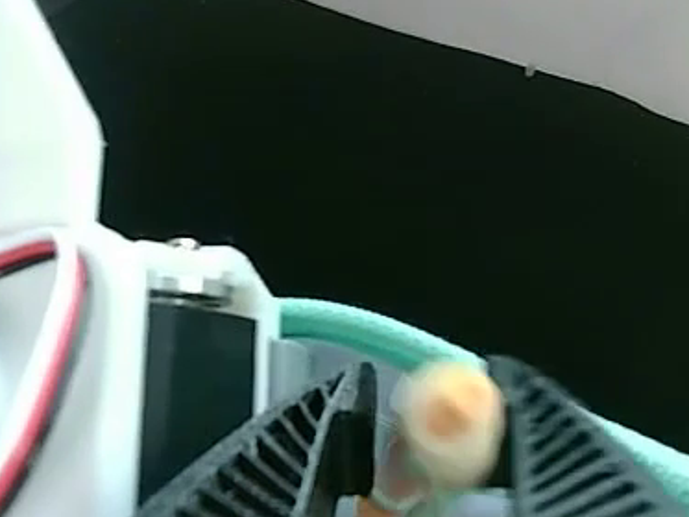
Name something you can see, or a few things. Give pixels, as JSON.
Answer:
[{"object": "yellow pencil", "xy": [449, 410]}]

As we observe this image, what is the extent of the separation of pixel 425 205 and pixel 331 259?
2.35 inches

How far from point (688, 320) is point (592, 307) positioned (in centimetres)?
4.5

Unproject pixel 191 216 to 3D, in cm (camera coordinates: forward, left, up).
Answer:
(49.6, 8.8, 2.4)

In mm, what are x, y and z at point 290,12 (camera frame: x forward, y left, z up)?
(601, 37, 175)

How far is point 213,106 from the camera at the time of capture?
0.56 meters

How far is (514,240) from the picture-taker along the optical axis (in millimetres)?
426

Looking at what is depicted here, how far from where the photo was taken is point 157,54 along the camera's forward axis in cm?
60.4

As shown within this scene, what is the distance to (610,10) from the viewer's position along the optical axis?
42.7 centimetres

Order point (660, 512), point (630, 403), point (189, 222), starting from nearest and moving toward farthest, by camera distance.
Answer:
point (660, 512) < point (630, 403) < point (189, 222)

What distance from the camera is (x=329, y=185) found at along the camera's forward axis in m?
0.48

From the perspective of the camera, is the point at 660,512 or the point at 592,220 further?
the point at 592,220

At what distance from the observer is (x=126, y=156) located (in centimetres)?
54.4

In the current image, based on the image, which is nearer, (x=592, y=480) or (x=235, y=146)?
(x=592, y=480)

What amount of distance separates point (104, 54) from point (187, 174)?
6.12 inches

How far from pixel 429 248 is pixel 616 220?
3.87 inches

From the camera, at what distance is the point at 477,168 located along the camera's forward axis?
46.4 centimetres

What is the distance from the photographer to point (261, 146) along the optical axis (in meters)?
0.52
